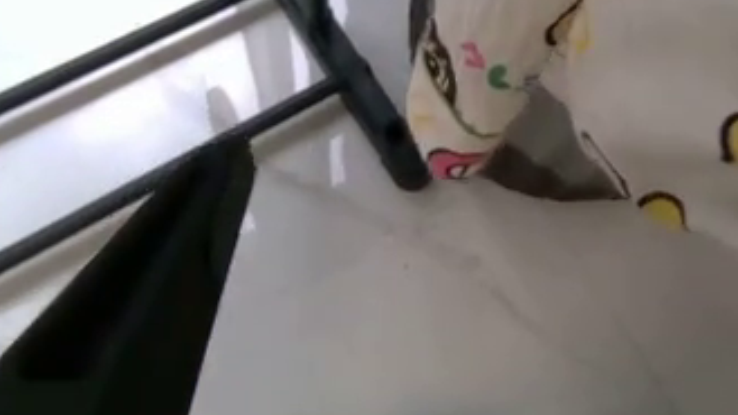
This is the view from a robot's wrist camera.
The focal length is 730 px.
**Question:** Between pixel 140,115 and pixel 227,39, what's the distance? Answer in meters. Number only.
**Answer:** 0.114

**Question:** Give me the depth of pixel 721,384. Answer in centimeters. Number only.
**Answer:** 69.6

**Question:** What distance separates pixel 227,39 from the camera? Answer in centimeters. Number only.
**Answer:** 75.7

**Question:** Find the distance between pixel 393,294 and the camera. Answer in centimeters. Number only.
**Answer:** 70.2

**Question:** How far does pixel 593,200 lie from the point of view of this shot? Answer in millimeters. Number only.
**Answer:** 734

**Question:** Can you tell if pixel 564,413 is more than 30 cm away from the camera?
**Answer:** yes

